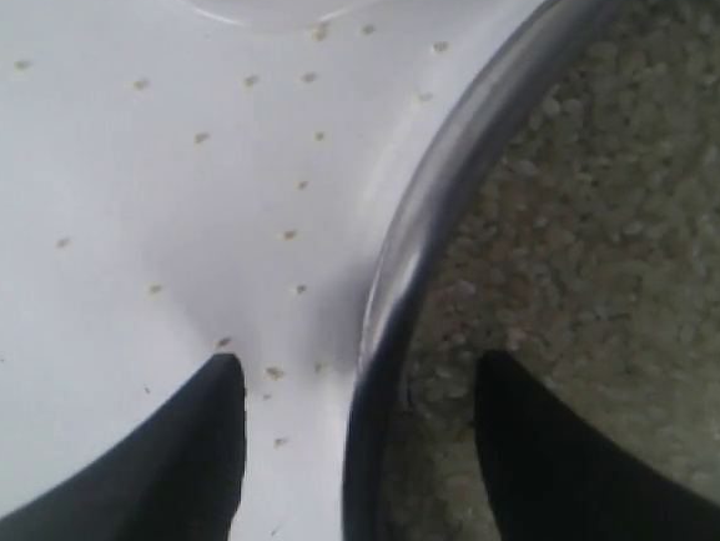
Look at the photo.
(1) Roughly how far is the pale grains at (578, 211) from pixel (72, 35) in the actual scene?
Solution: In the real scene, the pale grains at (578, 211) and pixel (72, 35) are separated by 0.100 meters, point to point.
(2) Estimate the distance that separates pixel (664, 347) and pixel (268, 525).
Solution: As the crow flies, pixel (664, 347) to pixel (268, 525) is 0.094 meters.
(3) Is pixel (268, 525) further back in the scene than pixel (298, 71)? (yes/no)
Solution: yes
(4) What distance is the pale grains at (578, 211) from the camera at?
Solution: Judging by eye, the pale grains at (578, 211) are 0.117 meters from the camera.
